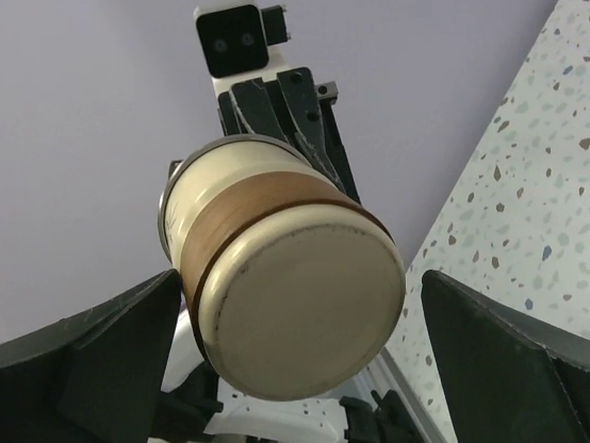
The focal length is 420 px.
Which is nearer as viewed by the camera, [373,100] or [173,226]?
[173,226]

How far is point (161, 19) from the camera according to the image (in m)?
0.627

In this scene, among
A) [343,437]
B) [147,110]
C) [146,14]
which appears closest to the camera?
[343,437]

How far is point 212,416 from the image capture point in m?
0.502

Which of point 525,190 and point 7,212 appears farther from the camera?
point 7,212

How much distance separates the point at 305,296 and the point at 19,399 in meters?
0.070

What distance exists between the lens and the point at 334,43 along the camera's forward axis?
0.684 m

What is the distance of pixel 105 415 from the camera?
9.6cm

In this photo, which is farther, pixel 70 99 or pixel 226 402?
pixel 70 99

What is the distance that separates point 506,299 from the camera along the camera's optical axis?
588mm

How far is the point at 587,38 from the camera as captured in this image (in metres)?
0.613

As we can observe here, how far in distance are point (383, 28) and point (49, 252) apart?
67.7cm

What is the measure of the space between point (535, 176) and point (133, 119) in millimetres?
624

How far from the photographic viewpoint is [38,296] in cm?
73.8

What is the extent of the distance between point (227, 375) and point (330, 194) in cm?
6.2

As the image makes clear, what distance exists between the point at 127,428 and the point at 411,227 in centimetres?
77.9

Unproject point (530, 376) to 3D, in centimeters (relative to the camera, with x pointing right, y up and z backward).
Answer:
(4.2, -2.8, -7.3)

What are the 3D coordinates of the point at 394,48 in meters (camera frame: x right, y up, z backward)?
(0.169, 0.293, -0.706)

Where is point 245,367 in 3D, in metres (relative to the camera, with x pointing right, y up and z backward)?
(-0.015, -0.044, -0.124)

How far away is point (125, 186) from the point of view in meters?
0.701

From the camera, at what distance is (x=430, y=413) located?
64.1 cm

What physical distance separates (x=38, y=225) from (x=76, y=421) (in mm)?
720

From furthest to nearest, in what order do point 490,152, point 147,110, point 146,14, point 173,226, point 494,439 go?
1. point 490,152
2. point 147,110
3. point 146,14
4. point 173,226
5. point 494,439
